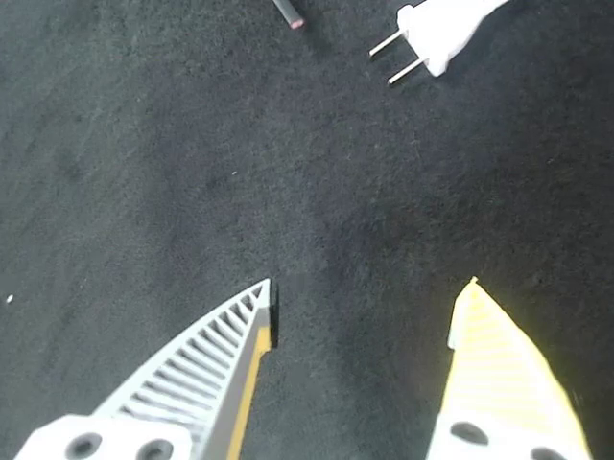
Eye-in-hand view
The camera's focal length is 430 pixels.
what is distance between pixel (399, 368) and pixel (473, 23)
(Unit: centimeters) Digits only.
Answer: 11.5
Tell me the distance from the viewpoint to pixel (399, 368). (Unit: centimeters) Digits only.
Answer: 14.3
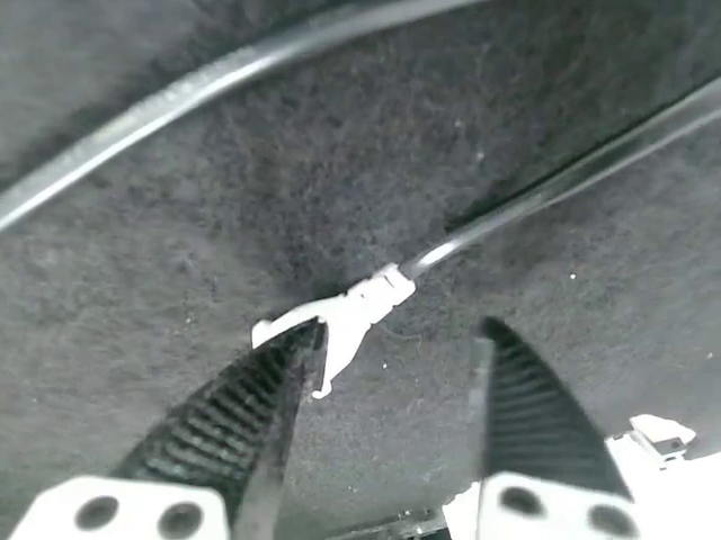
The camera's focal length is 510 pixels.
what is distance between pixel (251, 189) and pixel (59, 186)
(Unit: centimeters) Digits only.
Answer: 3.0
Tell me the distance from the viewpoint to pixel (542, 322). (Unit: centimeters) Digits only.
Answer: 15.5
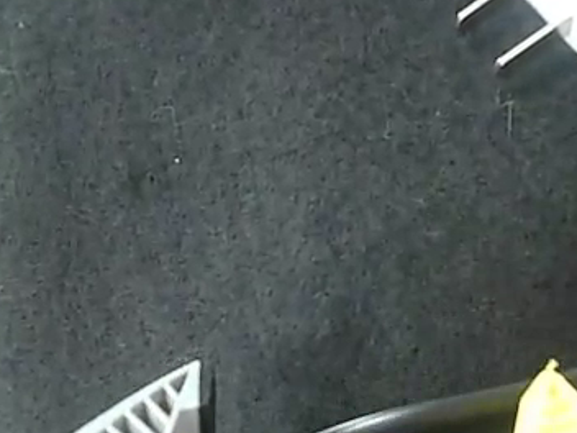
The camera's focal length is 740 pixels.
what is distance between pixel (564, 118) and pixel (71, 218)
(Unit: centimeters) Digits only.
Answer: 10.4
Tell me the distance from the viewpoint to pixel (286, 194). (Unit: centimeters) Digits only.
Answer: 15.3
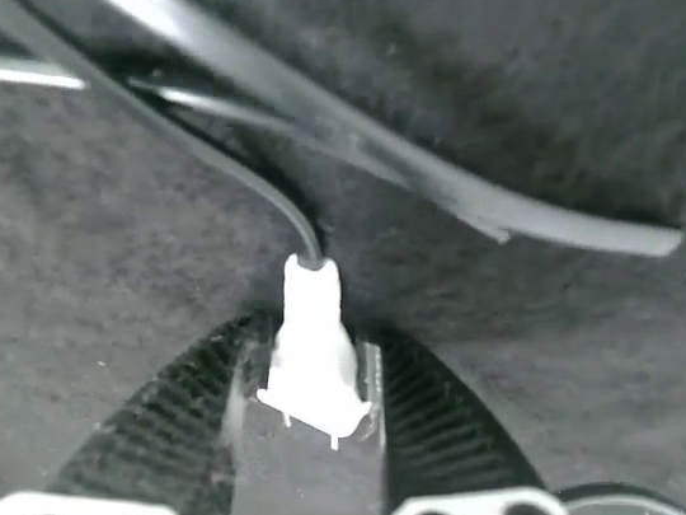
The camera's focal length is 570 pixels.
what is distance between pixel (224, 397) and pixel (342, 173)
(Unit: centimeters) Digits only.
Answer: 4.4
Tell me the distance from the viewpoint to pixel (560, 130). (Unit: centimeters) Digits only.
Answer: 7.5
